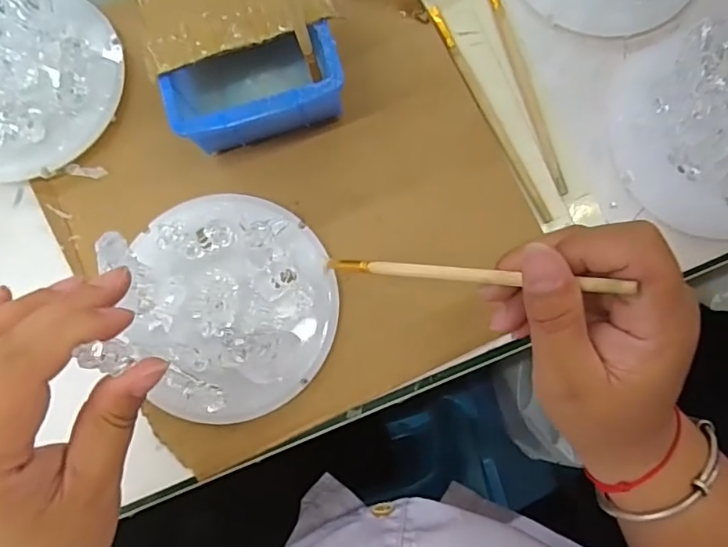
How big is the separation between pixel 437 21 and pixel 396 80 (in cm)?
5.0

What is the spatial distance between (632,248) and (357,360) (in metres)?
0.182

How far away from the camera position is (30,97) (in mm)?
335

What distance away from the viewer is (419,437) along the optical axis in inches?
30.62

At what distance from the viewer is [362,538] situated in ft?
0.941

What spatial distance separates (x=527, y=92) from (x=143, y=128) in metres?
0.242

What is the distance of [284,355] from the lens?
31.7 centimetres

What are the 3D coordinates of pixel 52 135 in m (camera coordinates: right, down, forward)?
(-0.187, -0.083, 0.339)

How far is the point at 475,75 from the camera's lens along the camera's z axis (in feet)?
1.128

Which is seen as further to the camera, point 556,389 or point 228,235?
point 228,235

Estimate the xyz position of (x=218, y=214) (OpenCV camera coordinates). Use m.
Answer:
(-0.085, -0.035, 0.327)

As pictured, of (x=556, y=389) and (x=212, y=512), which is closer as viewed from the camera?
(x=556, y=389)

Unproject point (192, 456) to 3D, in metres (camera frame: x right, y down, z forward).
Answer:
(-0.098, 0.105, 0.323)

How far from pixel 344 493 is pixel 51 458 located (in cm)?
28.0

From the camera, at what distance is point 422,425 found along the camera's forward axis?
2.710 ft

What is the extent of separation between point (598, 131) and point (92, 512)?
328 mm

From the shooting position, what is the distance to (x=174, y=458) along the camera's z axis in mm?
324

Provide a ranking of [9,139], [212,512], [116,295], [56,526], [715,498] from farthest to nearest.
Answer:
1. [212,512]
2. [9,139]
3. [715,498]
4. [116,295]
5. [56,526]

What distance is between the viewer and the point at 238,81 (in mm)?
330

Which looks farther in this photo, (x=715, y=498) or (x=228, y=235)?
(x=228, y=235)

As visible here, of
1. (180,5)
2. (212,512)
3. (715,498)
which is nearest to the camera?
(715,498)

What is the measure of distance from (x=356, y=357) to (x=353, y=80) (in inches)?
6.79

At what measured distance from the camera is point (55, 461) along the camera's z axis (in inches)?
7.96
